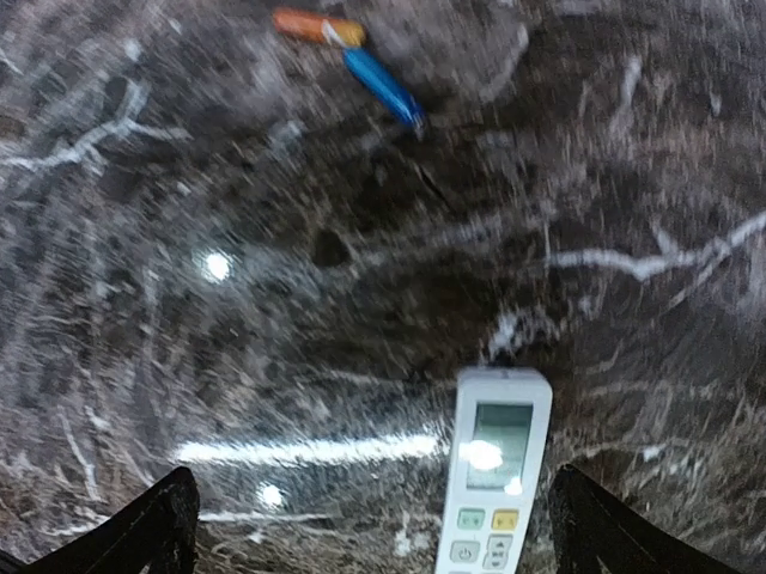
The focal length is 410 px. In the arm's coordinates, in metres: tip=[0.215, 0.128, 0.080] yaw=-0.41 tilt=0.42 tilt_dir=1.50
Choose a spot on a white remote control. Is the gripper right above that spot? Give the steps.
White remote control: pixel (504, 403)
Where the gripper would land: (399, 404)
Error right in the picture ≈ 0.039 m
Error up in the picture ≈ 0.007 m
Picture right, in the arm's axes = (cos(yaw), sin(yaw)) = (cos(-0.41), sin(-0.41)) = (0.917, -0.399)
Picture up, in the arm's axes = (-sin(yaw), cos(yaw)) = (0.399, 0.917)
Move = error right · picture right + error up · picture up = 0.039 · (0.917, -0.399) + 0.007 · (0.399, 0.917) = (0.039, -0.009) m
New position = tip + move = (0.215, 0.128) + (0.039, -0.009) = (0.254, 0.119) m
Distance to move = √(0.039² + (-0.009)²) = 0.040 m
Lined up (within 0.02 m)? 0.040 ≥ 0.02, so no
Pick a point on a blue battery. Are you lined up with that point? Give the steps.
Blue battery: pixel (368, 71)
Where the gripper would land: (399, 404)
Error right in the picture ≈ -0.011 m
Error up in the picture ≈ 0.137 m
Picture right, in the arm's axes = (cos(yaw), sin(yaw)) = (cos(-0.41), sin(-0.41)) = (0.917, -0.399)
Picture up, in the arm's axes = (-sin(yaw), cos(yaw)) = (0.399, 0.917)
Move = error right · picture right + error up · picture up = -0.011 · (0.917, -0.399) + 0.137 · (0.399, 0.917) = (0.045, 0.130) m
New position = tip + move = (0.215, 0.128) + (0.045, 0.130) = (0.260, 0.258) m
Distance to move = √(0.045² + 0.130²) = 0.138 m
Lined up (within 0.02 m)? 0.138 ≥ 0.02, so no
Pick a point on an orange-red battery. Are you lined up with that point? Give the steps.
Orange-red battery: pixel (312, 26)
Where the gripper would land: (399, 404)
Error right in the picture ≈ -0.036 m
Error up in the picture ≈ 0.163 m
Picture right, in the arm's axes = (cos(yaw), sin(yaw)) = (cos(-0.41), sin(-0.41)) = (0.917, -0.399)
Picture up, in the arm's axes = (-sin(yaw), cos(yaw)) = (0.399, 0.917)
Move = error right · picture right + error up · picture up = -0.036 · (0.917, -0.399) + 0.163 · (0.399, 0.917) = (0.032, 0.164) m
New position = tip + move = (0.215, 0.128) + (0.032, 0.164) = (0.247, 0.292) m
Distance to move = √(0.032² + 0.164²) = 0.167 m
Lined up (within 0.02 m)? 0.167 ≥ 0.02, so no
